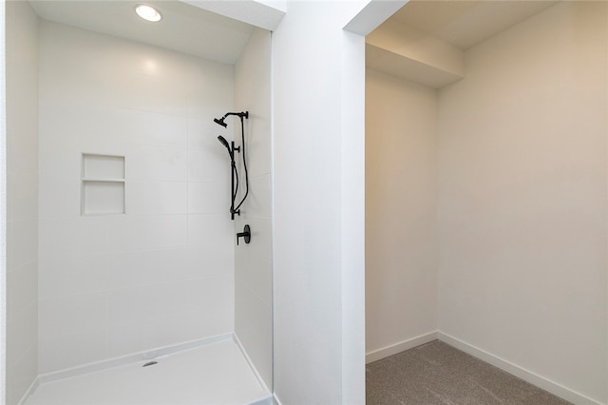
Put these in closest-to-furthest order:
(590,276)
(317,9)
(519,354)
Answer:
1. (317,9)
2. (590,276)
3. (519,354)

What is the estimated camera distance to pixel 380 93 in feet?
7.00

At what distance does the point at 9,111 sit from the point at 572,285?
11.2 feet

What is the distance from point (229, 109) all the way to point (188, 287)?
161cm

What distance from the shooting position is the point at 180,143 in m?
2.16

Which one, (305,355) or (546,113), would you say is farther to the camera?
(546,113)

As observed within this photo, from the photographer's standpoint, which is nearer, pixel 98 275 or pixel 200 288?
pixel 98 275

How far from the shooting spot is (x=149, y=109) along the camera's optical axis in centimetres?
205

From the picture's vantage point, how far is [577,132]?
63.4 inches

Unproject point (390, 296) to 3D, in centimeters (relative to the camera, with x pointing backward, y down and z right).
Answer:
(-217, 79, 73)

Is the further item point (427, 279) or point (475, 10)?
point (427, 279)

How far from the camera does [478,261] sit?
2129mm

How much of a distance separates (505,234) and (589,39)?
131 cm

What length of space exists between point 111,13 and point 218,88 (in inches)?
32.5

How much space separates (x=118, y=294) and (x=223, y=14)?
6.73 ft

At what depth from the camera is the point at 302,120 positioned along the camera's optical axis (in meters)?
1.27

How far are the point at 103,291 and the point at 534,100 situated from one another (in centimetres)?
339

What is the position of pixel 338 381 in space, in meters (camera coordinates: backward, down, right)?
(-1.03, 0.72, 0.14)

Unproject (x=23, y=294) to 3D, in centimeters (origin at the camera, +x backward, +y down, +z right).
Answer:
(-152, 54, -165)

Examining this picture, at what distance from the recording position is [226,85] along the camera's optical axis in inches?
92.3

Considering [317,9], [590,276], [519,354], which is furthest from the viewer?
[519,354]

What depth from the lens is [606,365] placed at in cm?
148

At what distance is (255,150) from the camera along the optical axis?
1.85 m
